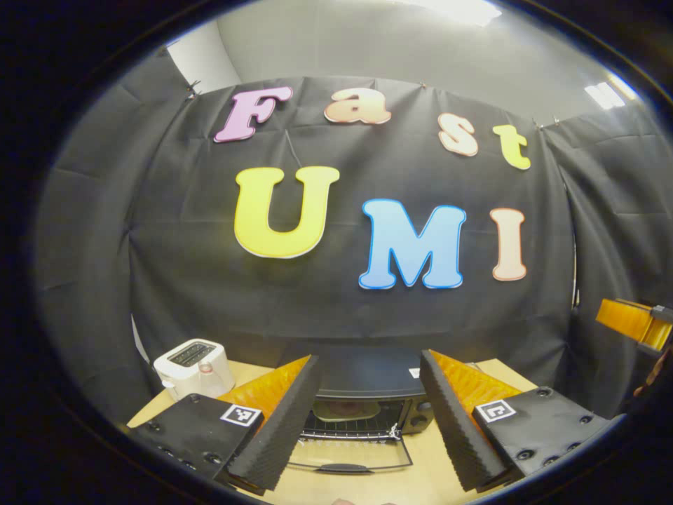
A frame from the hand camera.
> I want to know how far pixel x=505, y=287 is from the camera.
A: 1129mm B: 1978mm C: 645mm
C: 645mm
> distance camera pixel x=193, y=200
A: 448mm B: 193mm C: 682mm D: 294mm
C: 682mm
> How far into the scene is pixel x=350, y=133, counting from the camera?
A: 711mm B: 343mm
A: 711mm
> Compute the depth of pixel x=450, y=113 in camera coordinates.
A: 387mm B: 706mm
B: 706mm
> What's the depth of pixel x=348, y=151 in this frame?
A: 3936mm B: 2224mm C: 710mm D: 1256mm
C: 710mm
